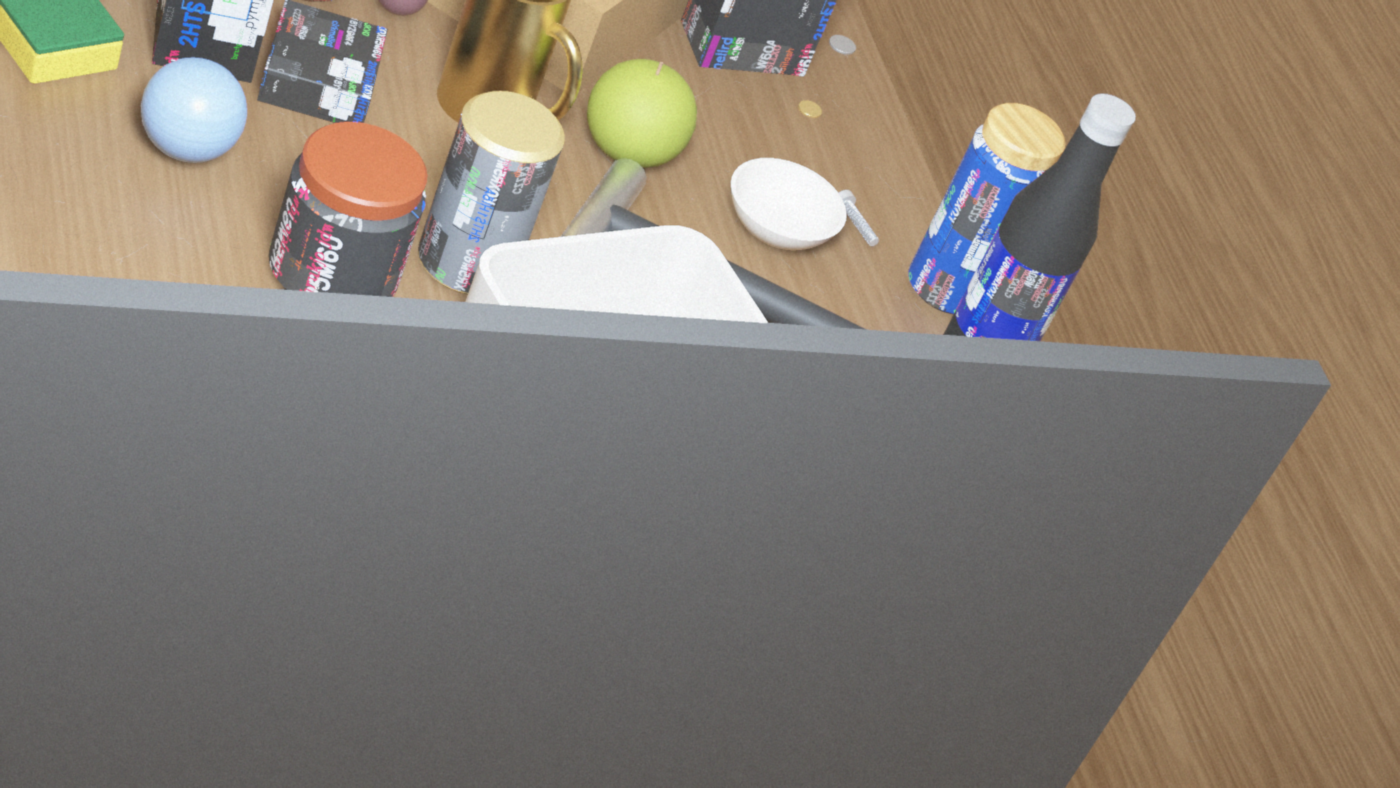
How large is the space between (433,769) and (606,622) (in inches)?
6.09

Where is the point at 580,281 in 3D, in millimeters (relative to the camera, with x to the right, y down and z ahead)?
(-76, -72, 1716)

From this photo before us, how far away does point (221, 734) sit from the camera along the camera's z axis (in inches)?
60.41

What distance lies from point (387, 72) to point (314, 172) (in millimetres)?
263

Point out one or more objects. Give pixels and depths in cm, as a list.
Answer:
- bowl (786, 204): 189.7 cm
- can (489, 184): 166.7 cm

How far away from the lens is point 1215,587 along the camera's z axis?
319.1 centimetres

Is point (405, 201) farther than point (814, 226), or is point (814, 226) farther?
point (814, 226)

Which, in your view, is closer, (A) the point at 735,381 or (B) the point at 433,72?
(A) the point at 735,381

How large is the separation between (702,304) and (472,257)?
15.2 centimetres

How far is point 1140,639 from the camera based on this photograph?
66.19 inches

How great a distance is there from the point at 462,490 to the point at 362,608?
103 mm

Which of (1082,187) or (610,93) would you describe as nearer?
(1082,187)

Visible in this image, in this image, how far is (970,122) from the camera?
3.72 metres

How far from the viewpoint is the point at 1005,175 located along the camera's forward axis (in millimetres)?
1787

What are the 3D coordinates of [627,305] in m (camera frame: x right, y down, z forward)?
(-0.047, -0.058, 1.758)

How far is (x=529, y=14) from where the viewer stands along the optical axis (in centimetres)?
178.9

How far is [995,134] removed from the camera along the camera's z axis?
1782 millimetres

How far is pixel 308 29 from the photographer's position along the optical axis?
1.83 meters
